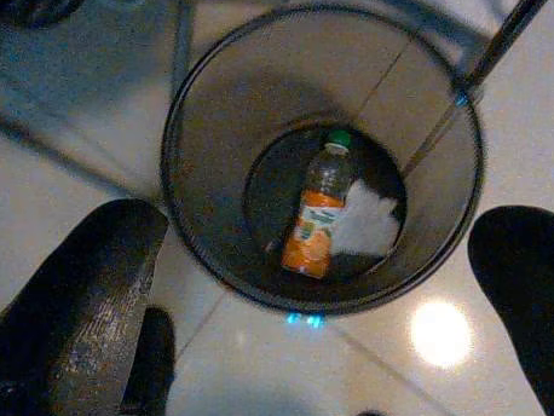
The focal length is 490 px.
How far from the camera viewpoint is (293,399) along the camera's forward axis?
23.19 inches

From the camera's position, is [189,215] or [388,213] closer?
[189,215]

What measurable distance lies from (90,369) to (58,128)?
66.1 centimetres

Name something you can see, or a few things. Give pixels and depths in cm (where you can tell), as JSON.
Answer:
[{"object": "black mesh bin", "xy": [219, 138]}, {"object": "orange label", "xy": [313, 218], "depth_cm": 55.8}]

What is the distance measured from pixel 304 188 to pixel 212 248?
201 millimetres

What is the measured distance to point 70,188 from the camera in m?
0.646

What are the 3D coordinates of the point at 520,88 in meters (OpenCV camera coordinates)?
(0.303, -0.148, 0.596)

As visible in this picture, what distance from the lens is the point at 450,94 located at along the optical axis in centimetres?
41.2

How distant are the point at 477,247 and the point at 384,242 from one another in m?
0.474

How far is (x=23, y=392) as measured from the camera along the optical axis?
5.8cm

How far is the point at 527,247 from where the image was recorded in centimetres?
8.3

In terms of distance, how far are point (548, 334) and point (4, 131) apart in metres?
0.727

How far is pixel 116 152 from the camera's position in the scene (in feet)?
2.118

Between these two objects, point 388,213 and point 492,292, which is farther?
point 388,213

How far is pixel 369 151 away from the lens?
582mm

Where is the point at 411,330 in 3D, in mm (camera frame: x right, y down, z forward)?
(159, 144, 581)

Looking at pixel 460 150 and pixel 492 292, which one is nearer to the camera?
pixel 492 292

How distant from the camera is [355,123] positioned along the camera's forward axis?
22.81 inches
